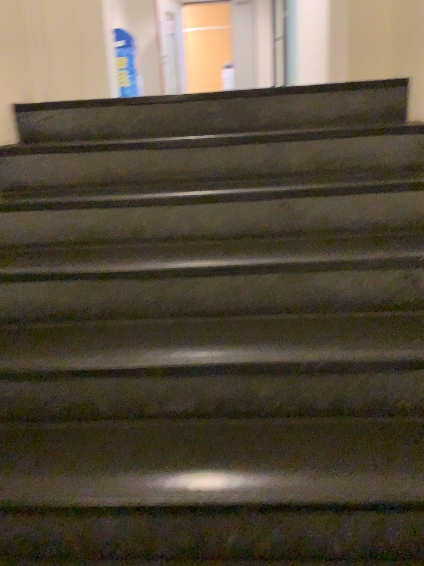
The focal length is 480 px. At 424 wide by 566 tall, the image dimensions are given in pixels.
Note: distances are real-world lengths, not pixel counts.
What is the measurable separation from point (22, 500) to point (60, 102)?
5.50ft

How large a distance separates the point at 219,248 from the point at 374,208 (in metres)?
0.53

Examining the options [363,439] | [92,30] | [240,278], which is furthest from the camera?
[92,30]

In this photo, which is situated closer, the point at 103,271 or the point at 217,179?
the point at 103,271

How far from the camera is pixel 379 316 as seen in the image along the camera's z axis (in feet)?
4.43

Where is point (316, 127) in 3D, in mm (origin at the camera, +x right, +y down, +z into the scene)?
(415, -617, 1889)

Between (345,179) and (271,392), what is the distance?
3.04ft

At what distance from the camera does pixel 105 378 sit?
4.03 ft

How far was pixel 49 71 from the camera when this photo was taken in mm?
2202

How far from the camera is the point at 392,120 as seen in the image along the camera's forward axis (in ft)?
6.27

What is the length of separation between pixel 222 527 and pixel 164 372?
380 mm

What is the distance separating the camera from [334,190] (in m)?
1.64

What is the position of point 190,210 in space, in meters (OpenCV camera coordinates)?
(-0.07, -0.25, 1.61)

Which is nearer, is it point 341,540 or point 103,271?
point 341,540

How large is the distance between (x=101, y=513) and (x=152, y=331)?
49 centimetres

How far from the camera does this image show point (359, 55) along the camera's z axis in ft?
7.01

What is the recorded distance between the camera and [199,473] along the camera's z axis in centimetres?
103

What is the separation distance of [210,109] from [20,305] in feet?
3.69

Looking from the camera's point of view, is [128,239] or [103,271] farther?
[128,239]

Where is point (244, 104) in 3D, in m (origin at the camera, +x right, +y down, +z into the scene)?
(0.14, -0.74, 1.99)

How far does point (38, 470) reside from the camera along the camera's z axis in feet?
3.53

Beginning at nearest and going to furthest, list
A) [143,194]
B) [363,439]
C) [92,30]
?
[363,439]
[143,194]
[92,30]

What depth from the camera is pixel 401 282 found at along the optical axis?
138cm
